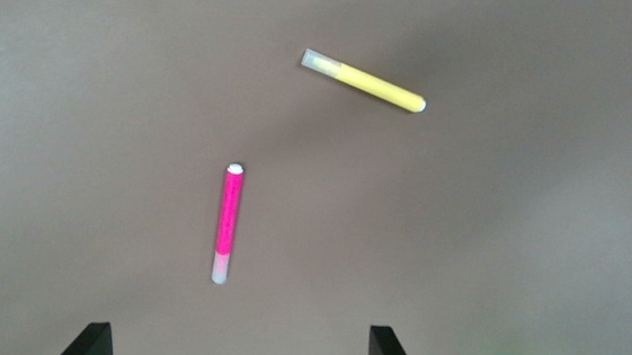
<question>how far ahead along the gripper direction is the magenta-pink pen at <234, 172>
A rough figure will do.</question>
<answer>274 mm.</answer>
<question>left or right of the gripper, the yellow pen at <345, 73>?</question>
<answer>Right.</answer>
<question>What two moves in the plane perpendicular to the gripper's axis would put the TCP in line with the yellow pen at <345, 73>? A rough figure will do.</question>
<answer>80 mm right, then 128 mm up.</answer>
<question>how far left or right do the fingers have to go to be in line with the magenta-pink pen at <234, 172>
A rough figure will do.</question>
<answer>25 mm left.</answer>
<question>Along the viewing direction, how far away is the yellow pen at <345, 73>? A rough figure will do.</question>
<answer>410 mm.</answer>
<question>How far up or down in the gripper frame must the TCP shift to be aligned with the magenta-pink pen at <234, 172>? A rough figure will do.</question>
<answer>33 mm up.</answer>
